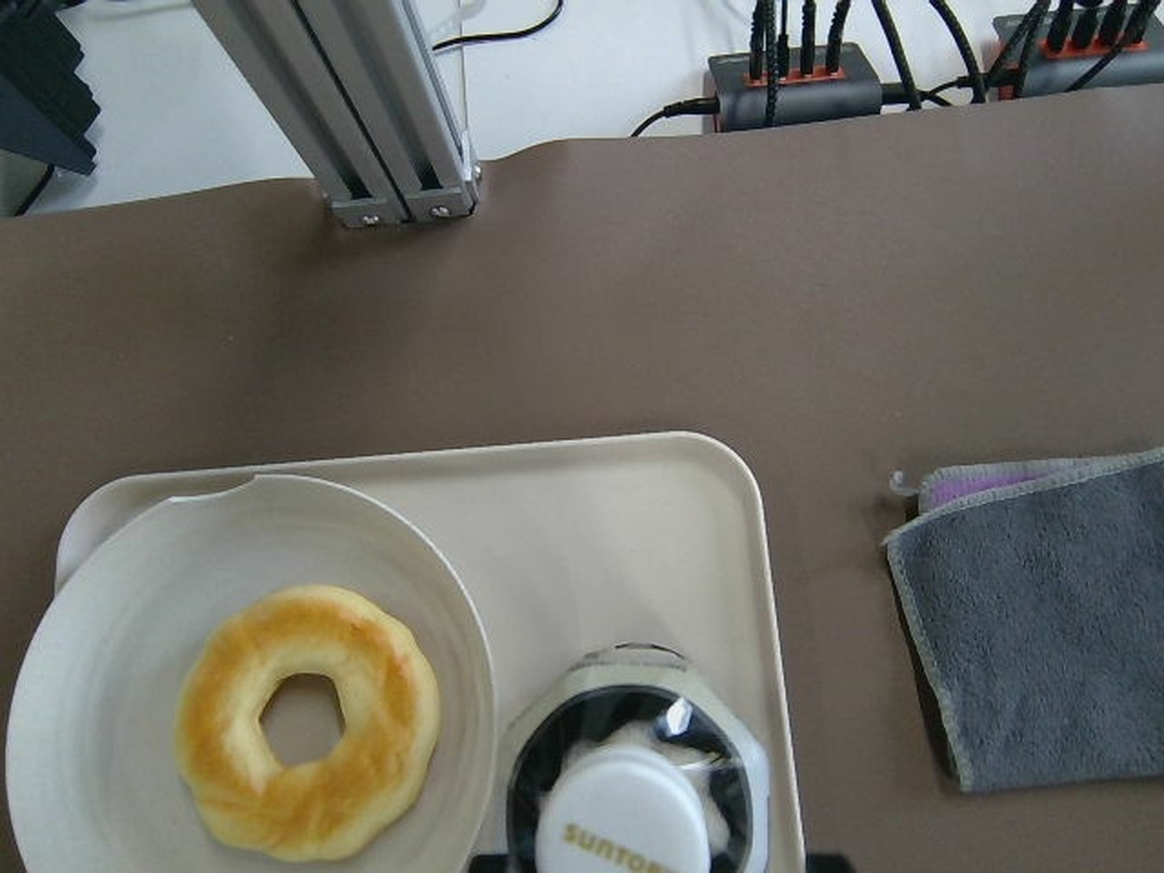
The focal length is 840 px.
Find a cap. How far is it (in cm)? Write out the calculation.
Position in the image: (628, 817)
Edges: (542, 807), (702, 807)
Size in the image = 702 - 542 = 160 px
Actual size ~ 3.4 cm
Distance = focal length * actual size / size in the image = 840 * 3.4 / 160 = 17.9 cm
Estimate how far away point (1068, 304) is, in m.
0.373
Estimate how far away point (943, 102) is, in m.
0.478
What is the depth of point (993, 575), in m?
0.342
